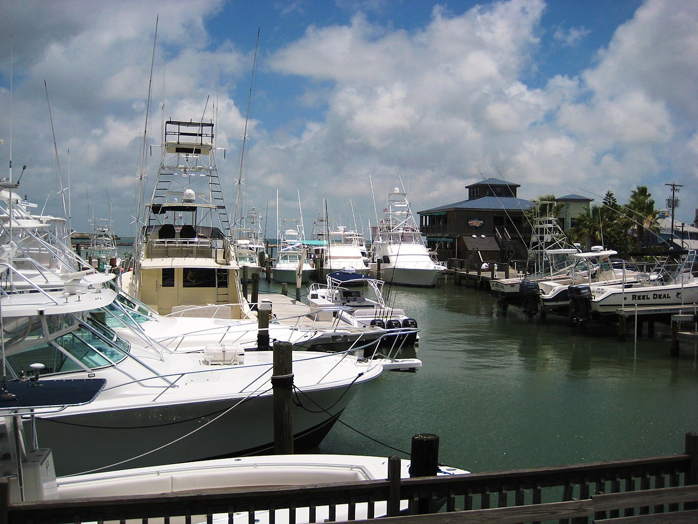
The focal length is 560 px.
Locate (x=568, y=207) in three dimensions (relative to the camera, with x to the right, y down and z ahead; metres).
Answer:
(24.61, -6.08, 63.16)

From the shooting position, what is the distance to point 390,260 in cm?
5081

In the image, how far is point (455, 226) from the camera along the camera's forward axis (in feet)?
206

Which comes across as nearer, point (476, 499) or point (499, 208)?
point (476, 499)

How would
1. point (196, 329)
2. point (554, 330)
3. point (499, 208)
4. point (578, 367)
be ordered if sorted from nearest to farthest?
point (196, 329), point (578, 367), point (554, 330), point (499, 208)

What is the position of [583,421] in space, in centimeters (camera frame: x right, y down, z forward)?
(556, 378, 1336)

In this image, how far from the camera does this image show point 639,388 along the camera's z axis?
16344 mm

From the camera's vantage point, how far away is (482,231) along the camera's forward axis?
6241 centimetres

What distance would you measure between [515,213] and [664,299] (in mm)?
40734

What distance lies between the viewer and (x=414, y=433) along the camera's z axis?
482 inches

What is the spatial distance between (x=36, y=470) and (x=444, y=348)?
724 inches

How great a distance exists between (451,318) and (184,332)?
1974 cm

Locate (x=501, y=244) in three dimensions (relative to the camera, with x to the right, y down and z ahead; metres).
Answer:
(16.35, -1.90, 60.41)

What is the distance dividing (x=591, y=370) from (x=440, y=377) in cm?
557

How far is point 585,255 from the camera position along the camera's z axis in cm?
2908

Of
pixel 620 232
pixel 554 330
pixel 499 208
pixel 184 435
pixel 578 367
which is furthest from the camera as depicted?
pixel 499 208

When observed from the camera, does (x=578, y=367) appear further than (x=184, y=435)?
Yes

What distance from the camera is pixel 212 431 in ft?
29.1

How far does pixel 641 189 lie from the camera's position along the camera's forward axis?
153 ft

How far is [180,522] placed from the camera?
5922 millimetres

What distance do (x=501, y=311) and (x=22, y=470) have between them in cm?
3046

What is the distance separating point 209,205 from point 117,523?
1493 centimetres
